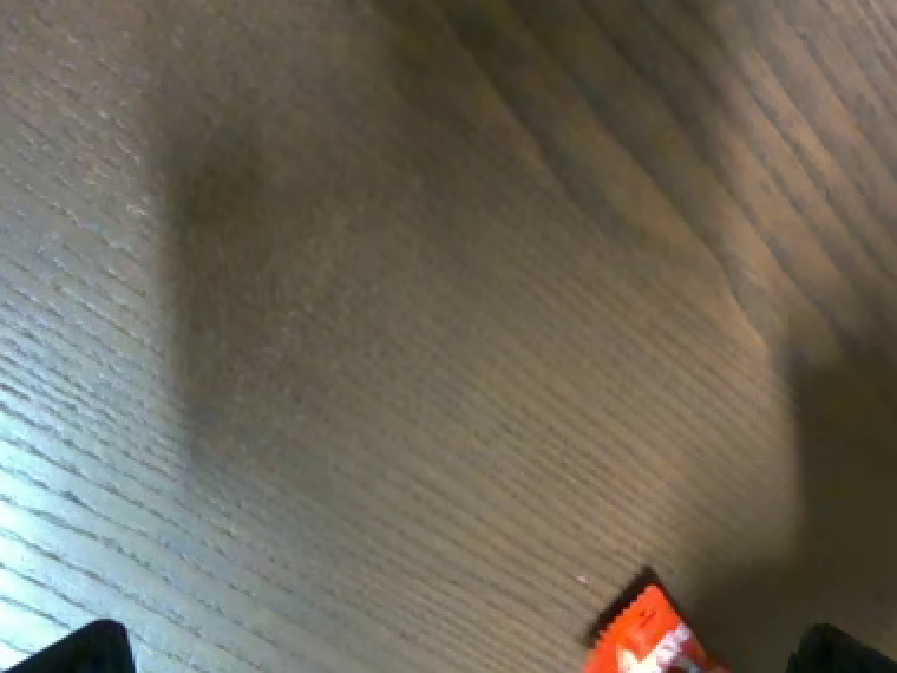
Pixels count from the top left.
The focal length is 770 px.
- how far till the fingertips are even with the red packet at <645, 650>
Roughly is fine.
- 10 centimetres
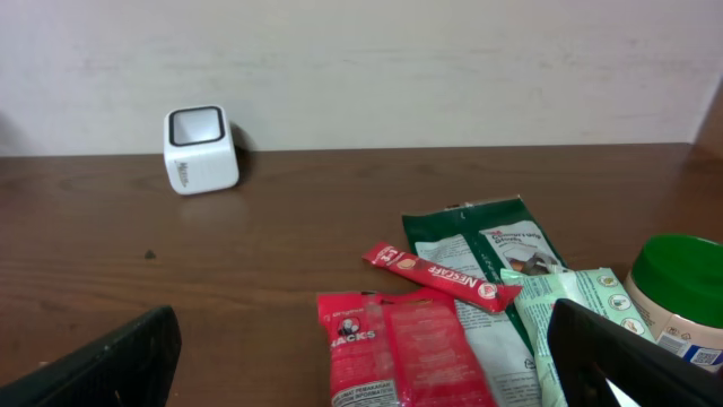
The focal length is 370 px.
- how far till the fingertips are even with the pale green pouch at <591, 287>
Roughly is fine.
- 15 centimetres
